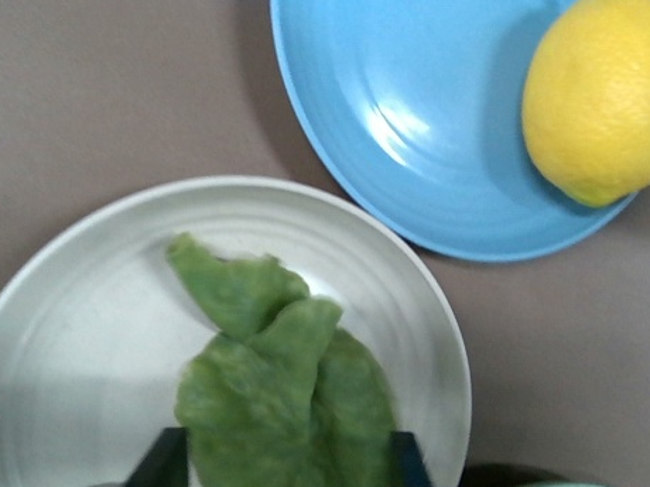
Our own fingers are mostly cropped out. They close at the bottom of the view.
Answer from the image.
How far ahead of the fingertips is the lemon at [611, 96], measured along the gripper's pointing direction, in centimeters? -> 4.9
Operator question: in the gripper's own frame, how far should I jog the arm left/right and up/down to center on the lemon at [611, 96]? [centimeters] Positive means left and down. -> [-11.7, -12.1]
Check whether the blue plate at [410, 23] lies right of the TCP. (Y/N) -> Y
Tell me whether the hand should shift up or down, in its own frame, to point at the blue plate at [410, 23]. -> up
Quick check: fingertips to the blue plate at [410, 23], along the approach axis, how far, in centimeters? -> 7.8
